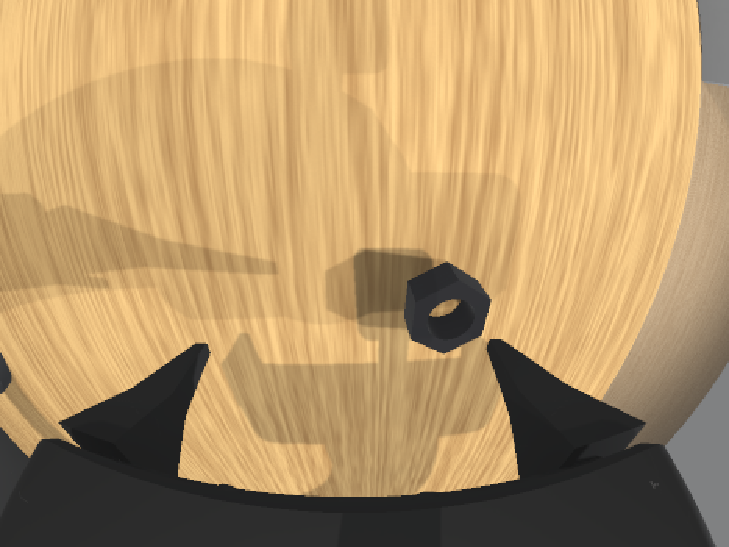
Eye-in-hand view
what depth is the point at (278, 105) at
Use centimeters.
9.8 centimeters
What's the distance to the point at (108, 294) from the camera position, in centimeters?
12.8 centimeters
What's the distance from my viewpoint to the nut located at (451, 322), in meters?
0.138 meters
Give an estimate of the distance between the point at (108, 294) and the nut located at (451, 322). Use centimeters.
17.3 centimeters
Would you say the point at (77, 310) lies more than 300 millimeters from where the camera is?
no
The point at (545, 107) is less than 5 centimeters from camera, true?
no
